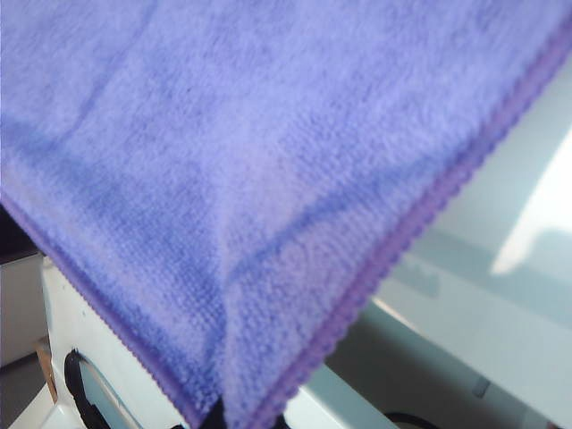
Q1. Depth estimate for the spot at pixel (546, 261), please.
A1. About 10.6 centimeters.

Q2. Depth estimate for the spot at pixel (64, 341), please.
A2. About 48.2 centimeters.

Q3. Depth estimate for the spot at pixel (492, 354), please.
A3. About 12.2 centimeters.

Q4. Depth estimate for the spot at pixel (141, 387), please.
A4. About 34.3 centimeters.

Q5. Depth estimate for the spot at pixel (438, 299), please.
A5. About 13.0 centimeters.

